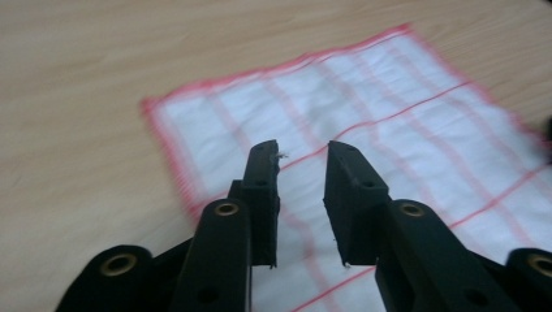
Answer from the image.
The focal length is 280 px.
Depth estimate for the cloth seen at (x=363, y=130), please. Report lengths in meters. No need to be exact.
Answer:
0.22 meters
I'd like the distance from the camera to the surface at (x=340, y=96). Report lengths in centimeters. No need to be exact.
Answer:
23 centimeters
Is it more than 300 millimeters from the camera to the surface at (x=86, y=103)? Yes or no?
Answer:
no
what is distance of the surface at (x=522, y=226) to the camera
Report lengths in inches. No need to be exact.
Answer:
7 inches
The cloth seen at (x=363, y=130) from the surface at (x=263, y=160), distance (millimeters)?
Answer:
143 millimeters
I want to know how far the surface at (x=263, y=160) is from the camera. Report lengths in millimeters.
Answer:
93 millimeters
